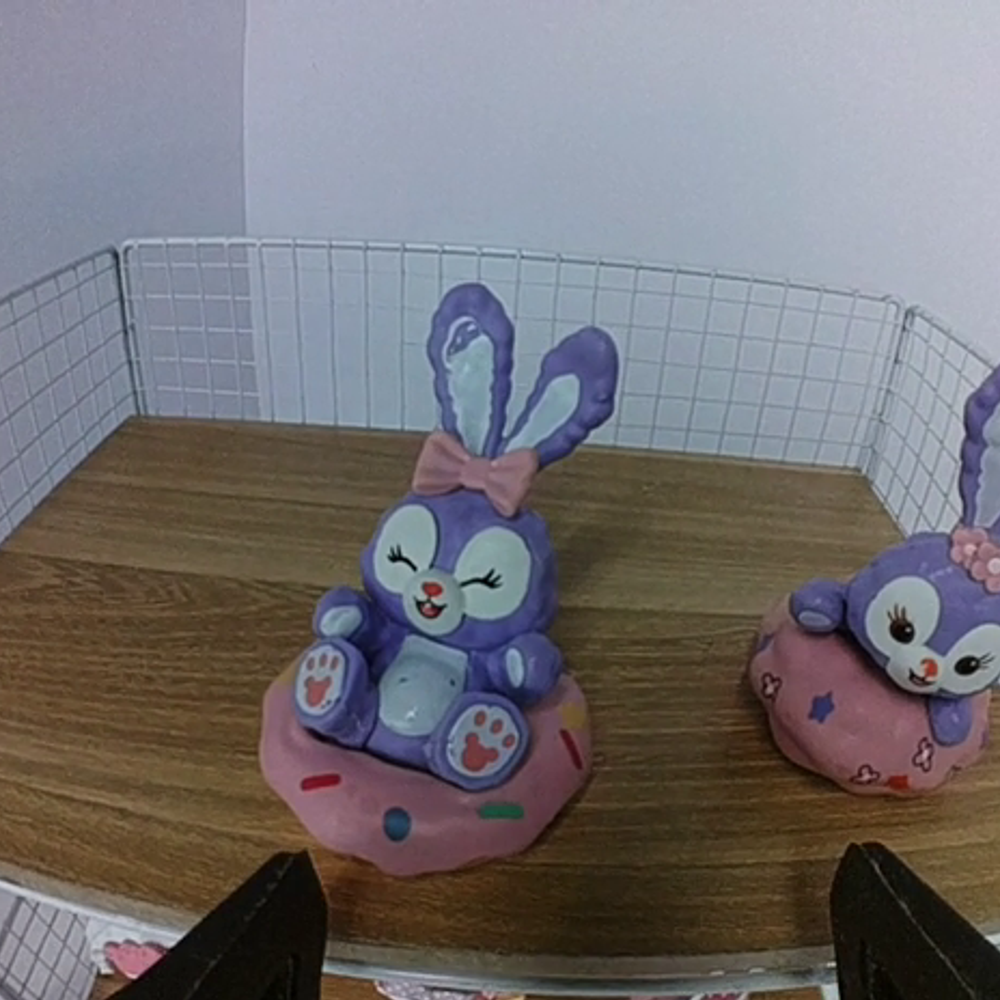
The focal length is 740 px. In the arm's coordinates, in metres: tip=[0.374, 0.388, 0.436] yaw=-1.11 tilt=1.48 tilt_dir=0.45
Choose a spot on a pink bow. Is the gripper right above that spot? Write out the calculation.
Pink bow: pixel (460, 473)
Spot straight below the gripper: (563, 970)
Error right in the picture ~ -0.023 m
Error up in the picture ~ 0.066 m
Picture right, in the arm's axes = (cos(yaw), sin(yaw)) = (cos(-1.11), sin(-1.11)) = (0.445, -0.896)
Picture up, in the arm's axes = (-sin(yaw), cos(yaw)) = (0.896, 0.445)
Move = error right * picture right + error up * picture up = -0.023 * (0.445, -0.896) + 0.066 * (0.896, 0.445) = (0.049, 0.050) m
Goal = tip + move = (0.374, 0.388) + (0.049, 0.050) = (0.423, 0.438) m
Length of the move = sqrt(0.049**2 + 0.050**2) = 0.070 m
Lined up (within 0.02 m)? 0.070 >= 0.02, so no
